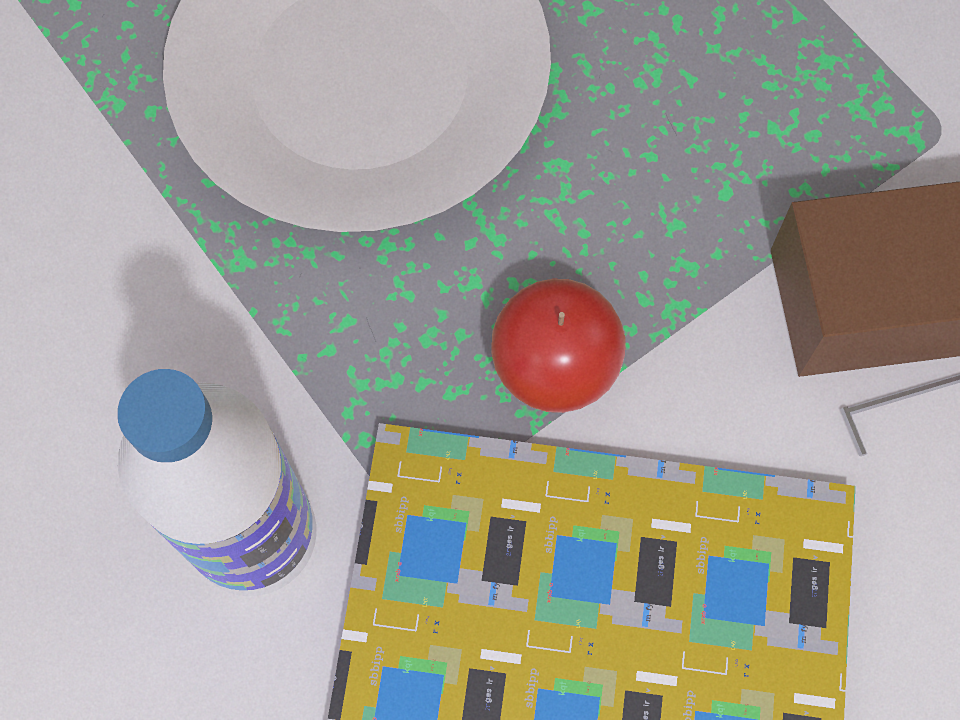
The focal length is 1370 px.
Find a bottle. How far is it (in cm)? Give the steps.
Location: (214, 482)
Endpoints: (159, 533), (267, 425)
Span in pixels = sqrt((267 - 159)^2 + (533 - 425)^2) = 153 px
Actual span: about 5.7 cm
Depth = focal length * actual span / span in pixels = 1370 * 5.7 / 153 = 51.0 cm
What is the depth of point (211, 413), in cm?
48.1
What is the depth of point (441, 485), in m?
0.640
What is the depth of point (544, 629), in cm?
61.7
